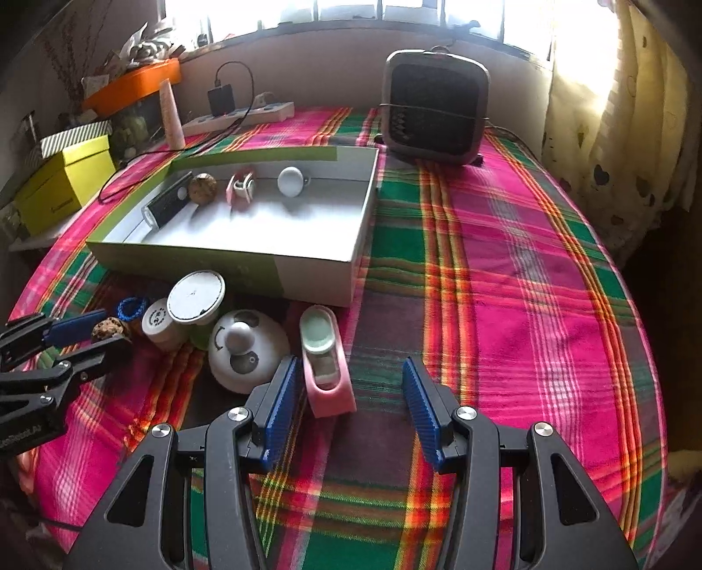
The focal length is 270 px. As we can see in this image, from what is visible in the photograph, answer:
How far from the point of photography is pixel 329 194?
22.4cm

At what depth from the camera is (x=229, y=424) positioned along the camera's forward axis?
0.231 ft

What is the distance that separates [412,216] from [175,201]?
0.733ft

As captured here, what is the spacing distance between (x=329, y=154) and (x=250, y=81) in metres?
0.512

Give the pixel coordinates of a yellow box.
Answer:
(66, 184)

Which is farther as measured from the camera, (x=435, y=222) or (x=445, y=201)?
(x=445, y=201)

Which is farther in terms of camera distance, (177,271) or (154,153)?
(154,153)

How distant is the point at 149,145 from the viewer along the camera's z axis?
0.447 m

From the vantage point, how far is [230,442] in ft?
0.207

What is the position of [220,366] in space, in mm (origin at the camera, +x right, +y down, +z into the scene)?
(-58, 32, 108)

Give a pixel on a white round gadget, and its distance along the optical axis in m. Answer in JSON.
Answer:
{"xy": [246, 350], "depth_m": 0.114}

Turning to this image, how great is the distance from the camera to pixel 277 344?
0.406 feet

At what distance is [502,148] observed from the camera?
35.1 cm

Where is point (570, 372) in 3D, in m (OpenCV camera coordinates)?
(0.134, 0.048, 0.117)

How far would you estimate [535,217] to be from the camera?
0.217 m

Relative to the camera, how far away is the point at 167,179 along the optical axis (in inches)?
9.53

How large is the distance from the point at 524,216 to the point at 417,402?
22.3 cm

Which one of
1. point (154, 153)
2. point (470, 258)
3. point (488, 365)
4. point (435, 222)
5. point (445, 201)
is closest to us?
point (488, 365)

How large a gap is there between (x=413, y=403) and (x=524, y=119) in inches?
27.18
